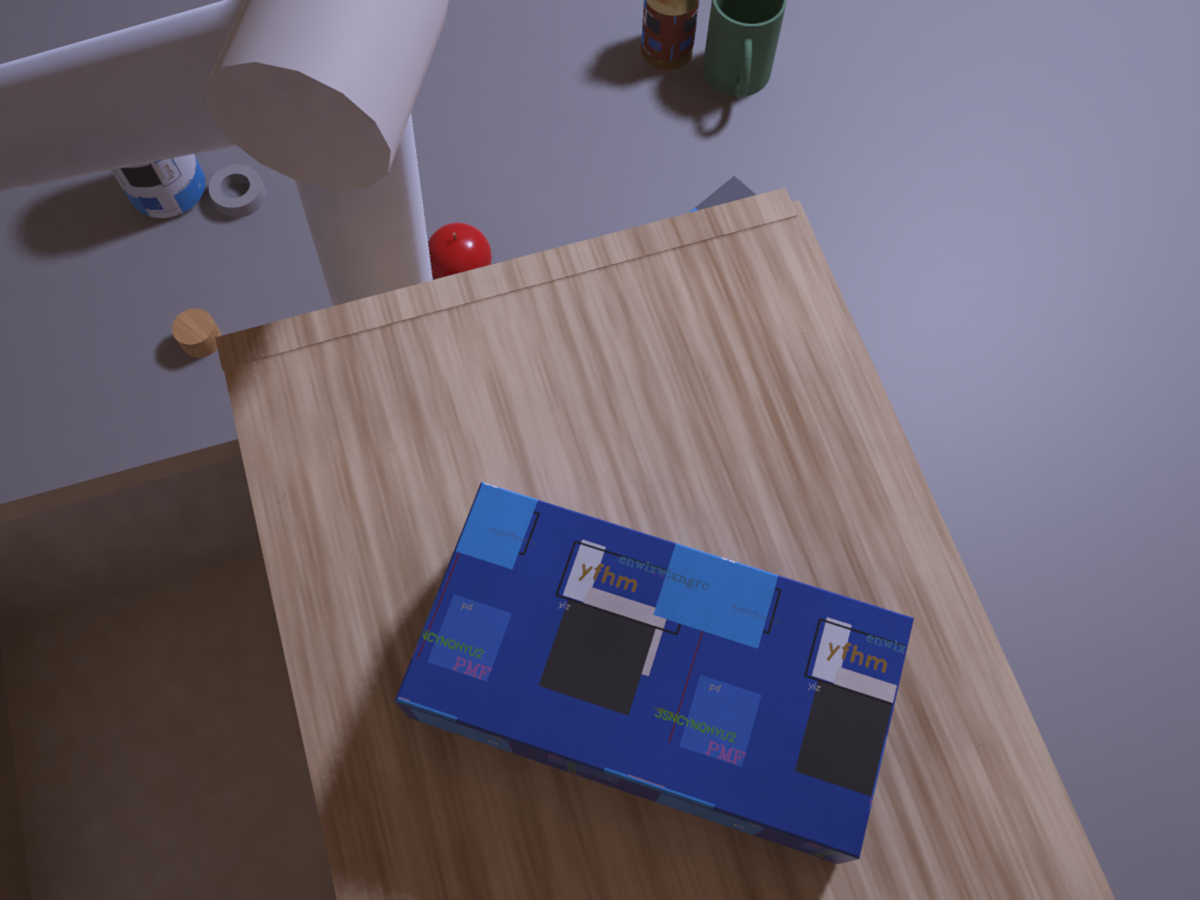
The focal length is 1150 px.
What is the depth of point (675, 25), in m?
1.270
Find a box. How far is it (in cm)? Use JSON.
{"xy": [661, 672], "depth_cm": 37.2}
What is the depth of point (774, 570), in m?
0.421
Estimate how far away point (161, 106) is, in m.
0.446
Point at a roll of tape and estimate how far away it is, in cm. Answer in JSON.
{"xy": [232, 179], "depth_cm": 125.9}
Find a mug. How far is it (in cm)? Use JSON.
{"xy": [742, 45], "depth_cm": 124.6}
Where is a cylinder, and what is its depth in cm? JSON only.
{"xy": [196, 332], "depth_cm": 116.5}
